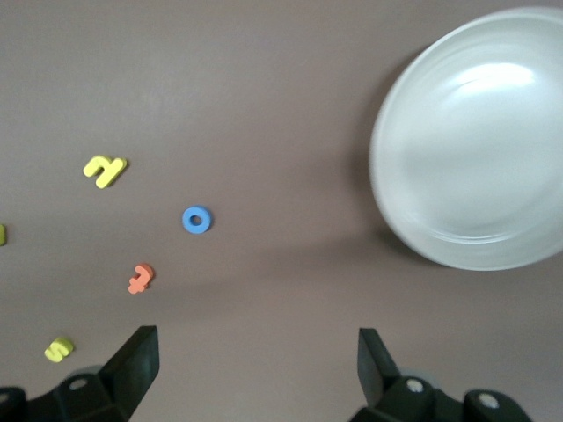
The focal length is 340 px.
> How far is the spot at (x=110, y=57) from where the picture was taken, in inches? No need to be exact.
11 in.
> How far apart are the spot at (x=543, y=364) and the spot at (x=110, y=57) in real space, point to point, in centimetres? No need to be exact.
49 cm.
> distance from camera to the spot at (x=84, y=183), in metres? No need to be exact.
0.31 m.
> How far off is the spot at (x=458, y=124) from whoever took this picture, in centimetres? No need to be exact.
28 cm.
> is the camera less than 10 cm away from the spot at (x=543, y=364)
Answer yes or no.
No.
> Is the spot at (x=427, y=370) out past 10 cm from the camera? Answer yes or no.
Yes.
